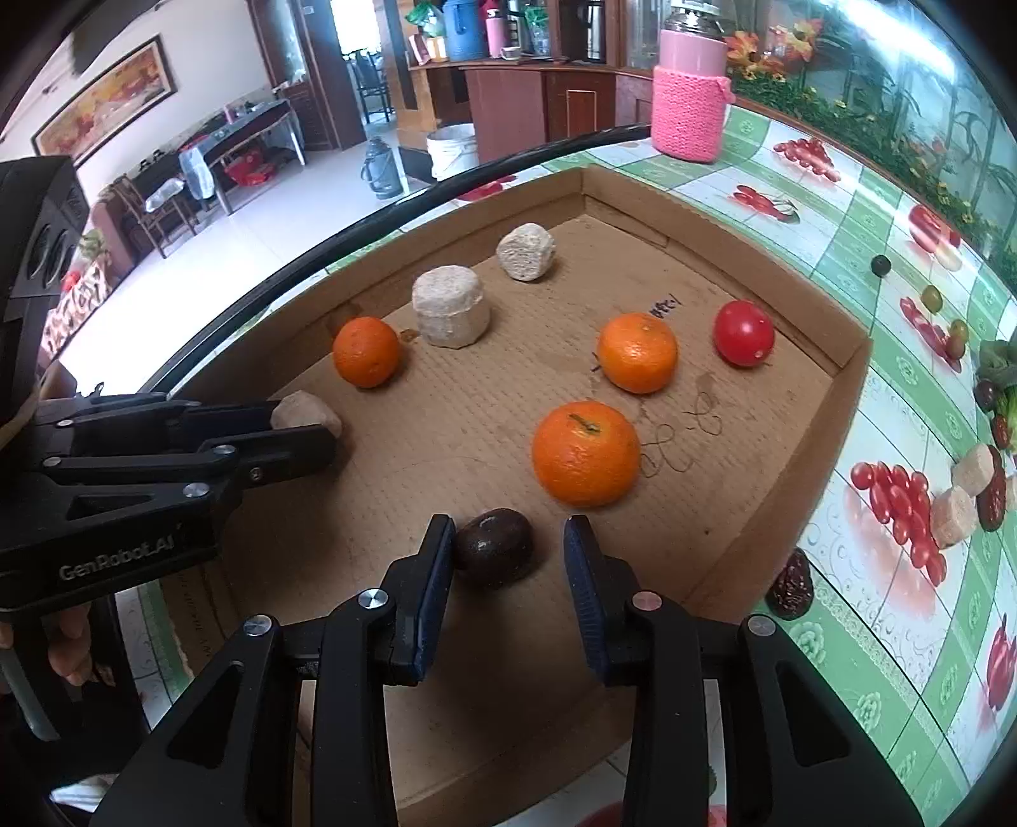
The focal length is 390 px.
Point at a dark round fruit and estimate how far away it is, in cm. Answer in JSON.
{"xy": [492, 552], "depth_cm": 10.7}
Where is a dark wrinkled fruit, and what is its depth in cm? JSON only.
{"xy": [789, 598], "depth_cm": 9.8}
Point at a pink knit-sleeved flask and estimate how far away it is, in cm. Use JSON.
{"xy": [697, 113], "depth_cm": 24.7}
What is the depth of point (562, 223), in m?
0.231
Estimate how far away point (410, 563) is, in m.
0.092
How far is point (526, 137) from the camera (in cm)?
115.9
